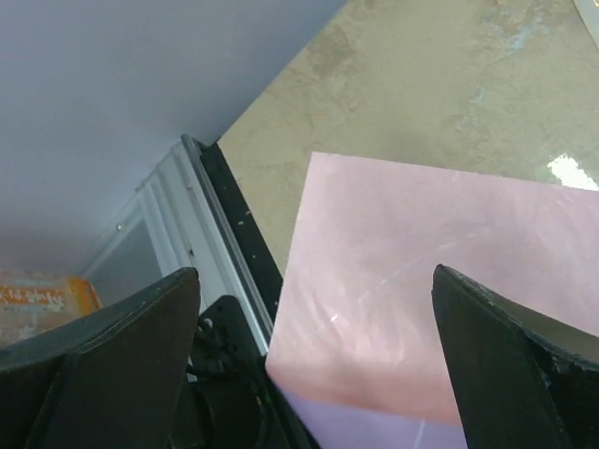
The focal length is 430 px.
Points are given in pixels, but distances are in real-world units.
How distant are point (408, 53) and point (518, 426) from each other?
315 mm

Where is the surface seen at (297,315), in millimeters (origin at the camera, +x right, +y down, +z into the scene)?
(-1, 47, 222)

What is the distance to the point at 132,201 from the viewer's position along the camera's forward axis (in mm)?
525

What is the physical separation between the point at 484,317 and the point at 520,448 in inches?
1.11

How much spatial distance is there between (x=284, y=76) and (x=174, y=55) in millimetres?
104

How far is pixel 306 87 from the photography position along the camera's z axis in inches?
15.74

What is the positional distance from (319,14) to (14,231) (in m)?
0.409

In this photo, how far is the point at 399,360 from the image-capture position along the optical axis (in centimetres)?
20.1

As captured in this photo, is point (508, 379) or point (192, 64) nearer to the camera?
point (508, 379)

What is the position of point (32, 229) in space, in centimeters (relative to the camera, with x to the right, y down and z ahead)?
(-30.6, 0.6, 50.1)

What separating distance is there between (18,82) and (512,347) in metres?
0.422

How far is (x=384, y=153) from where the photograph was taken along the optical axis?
0.336 metres

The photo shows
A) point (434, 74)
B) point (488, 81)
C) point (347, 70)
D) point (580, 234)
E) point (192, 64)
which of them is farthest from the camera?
point (192, 64)

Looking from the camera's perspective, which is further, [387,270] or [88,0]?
[88,0]

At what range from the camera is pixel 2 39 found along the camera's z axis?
337mm

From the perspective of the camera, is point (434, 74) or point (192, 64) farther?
point (192, 64)

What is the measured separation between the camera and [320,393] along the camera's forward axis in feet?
0.696

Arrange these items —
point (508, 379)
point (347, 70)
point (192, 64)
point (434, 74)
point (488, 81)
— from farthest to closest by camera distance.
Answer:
point (192, 64) > point (347, 70) > point (434, 74) > point (488, 81) > point (508, 379)

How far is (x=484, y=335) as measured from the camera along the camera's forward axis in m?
0.099

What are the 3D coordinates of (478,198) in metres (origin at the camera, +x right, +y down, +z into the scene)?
(0.089, -0.013, 0.210)

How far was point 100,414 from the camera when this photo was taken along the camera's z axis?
83mm

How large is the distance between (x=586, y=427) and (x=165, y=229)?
0.459m

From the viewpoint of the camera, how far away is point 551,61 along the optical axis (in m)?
0.272
